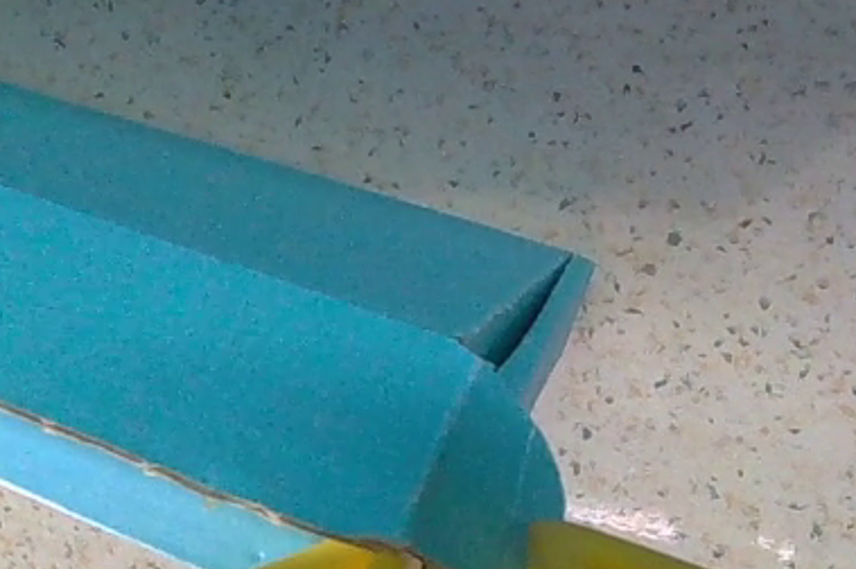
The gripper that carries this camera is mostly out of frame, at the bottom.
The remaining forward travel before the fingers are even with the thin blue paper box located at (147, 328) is two centimetres.
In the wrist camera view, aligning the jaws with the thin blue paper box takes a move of four centimetres to the left and two centimetres up.
